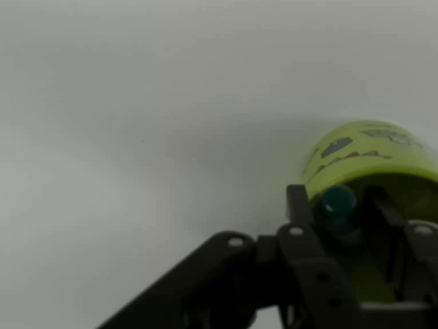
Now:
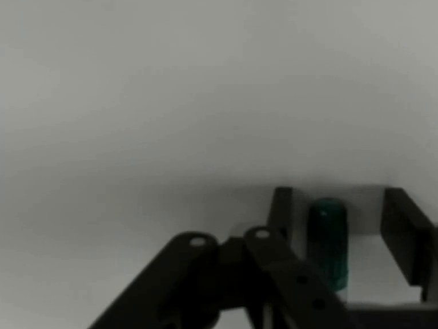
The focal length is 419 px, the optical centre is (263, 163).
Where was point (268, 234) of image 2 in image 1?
on the gripper
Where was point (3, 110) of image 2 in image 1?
out of view
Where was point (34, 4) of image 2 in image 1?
out of view
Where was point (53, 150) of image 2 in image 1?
out of view
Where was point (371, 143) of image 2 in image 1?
out of view
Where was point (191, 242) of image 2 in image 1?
on the gripper
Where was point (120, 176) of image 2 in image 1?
out of view
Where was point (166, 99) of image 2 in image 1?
out of view
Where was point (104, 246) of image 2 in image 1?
out of view
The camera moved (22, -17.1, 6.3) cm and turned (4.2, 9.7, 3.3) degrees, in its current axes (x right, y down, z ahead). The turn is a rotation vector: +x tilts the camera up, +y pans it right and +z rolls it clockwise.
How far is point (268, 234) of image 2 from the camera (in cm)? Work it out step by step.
Match in image 1: it moves with the camera, so can't triangulate
Depth by eye ~ 12.6 cm
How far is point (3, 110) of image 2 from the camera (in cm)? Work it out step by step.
Match in image 1: out of view, so can't triangulate
Depth by eye ~ 15.1 cm
